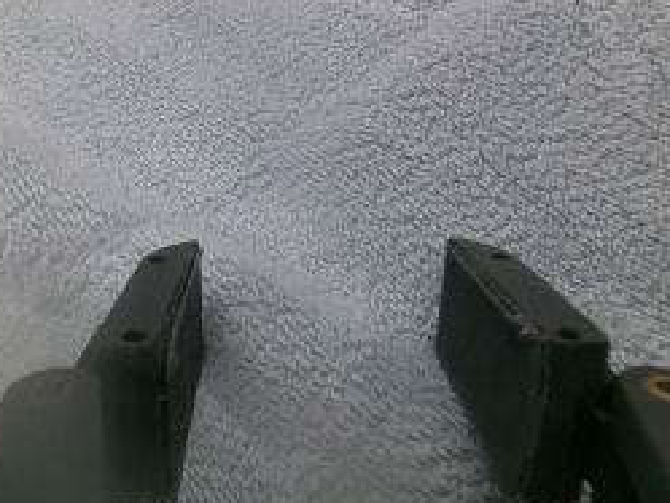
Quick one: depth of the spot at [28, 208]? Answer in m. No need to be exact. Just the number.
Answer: 0.13
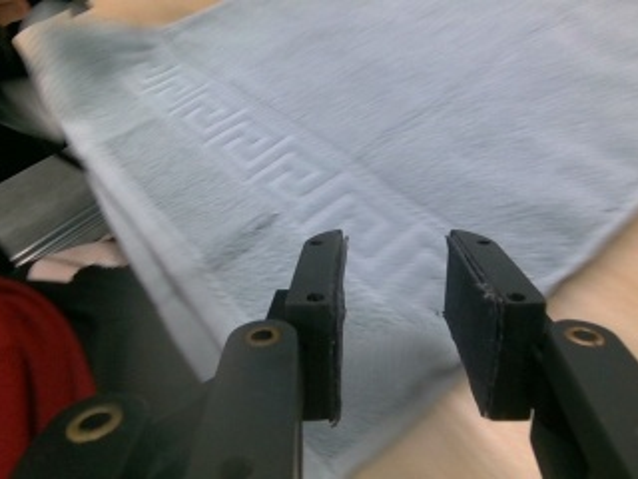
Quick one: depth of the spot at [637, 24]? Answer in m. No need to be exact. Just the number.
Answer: 0.24
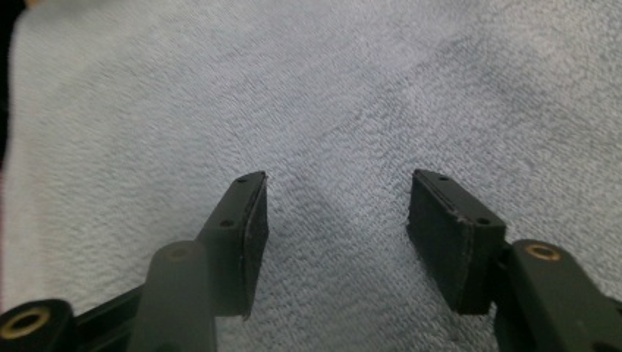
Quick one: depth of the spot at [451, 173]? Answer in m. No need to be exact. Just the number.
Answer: 0.13
